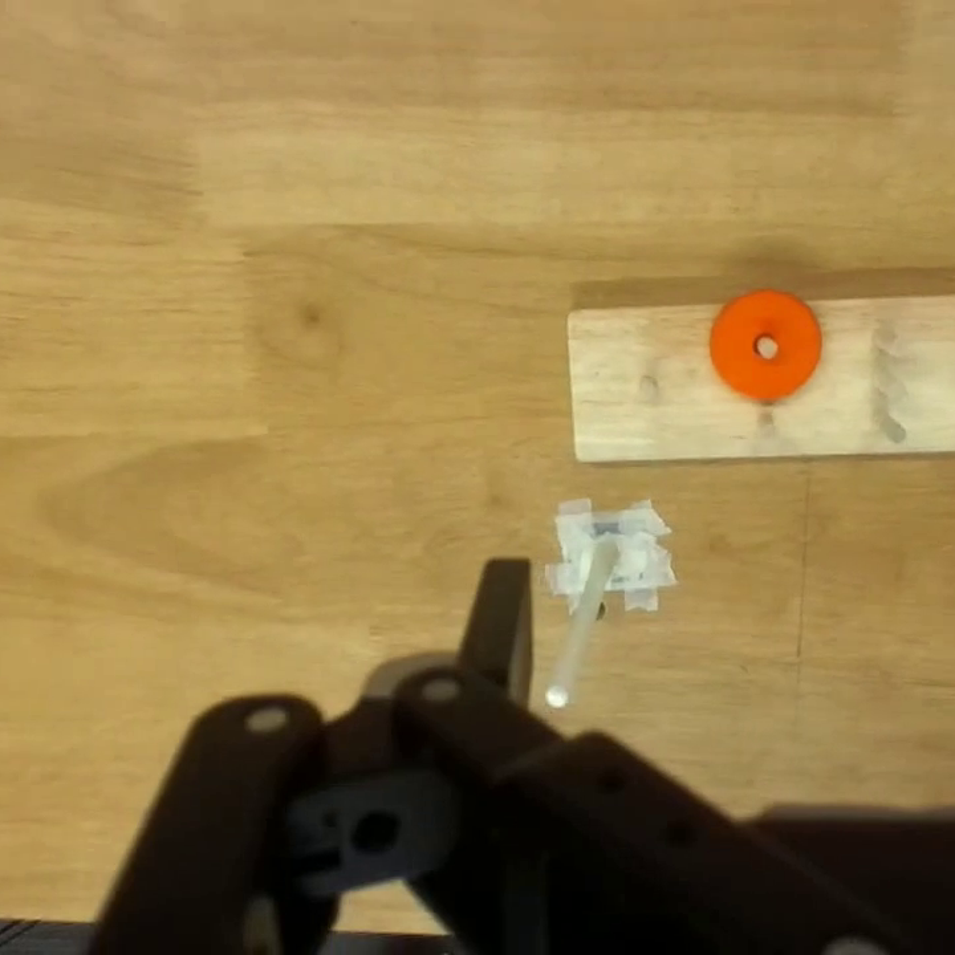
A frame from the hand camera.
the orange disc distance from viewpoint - 336 mm
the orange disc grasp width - 38 mm
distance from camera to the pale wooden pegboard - 357 mm
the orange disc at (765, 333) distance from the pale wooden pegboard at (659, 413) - 49 mm
